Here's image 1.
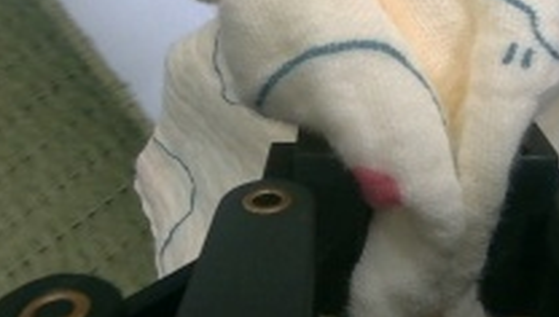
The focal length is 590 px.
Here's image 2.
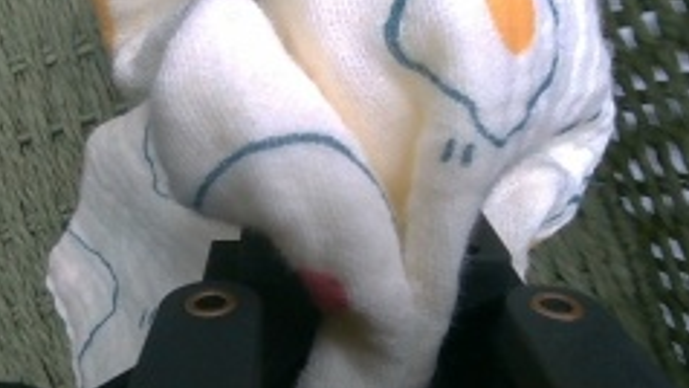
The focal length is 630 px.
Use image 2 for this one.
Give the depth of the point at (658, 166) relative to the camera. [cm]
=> I'd say 19.7 cm.
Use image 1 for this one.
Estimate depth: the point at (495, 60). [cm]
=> 8.0 cm from the camera.
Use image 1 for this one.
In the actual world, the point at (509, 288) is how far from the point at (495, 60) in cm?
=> It's about 3.5 cm.
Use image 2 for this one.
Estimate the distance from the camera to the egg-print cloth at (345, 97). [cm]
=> Roughly 8.6 cm from the viewpoint.
